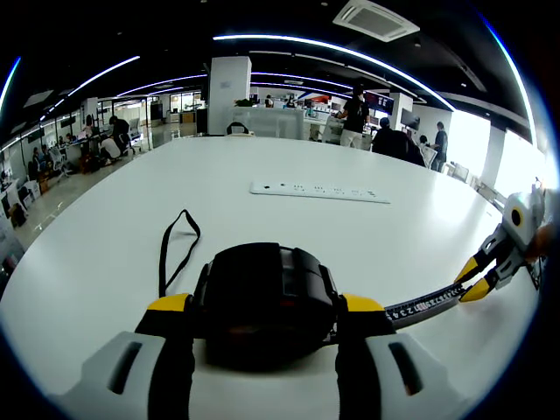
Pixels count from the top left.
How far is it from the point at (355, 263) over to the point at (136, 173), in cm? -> 52.9
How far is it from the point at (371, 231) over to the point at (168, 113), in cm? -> 649.6
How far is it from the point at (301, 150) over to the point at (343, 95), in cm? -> 633.4
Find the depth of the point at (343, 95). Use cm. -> 516.4
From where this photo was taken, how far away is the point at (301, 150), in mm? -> 660
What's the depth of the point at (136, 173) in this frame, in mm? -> 385
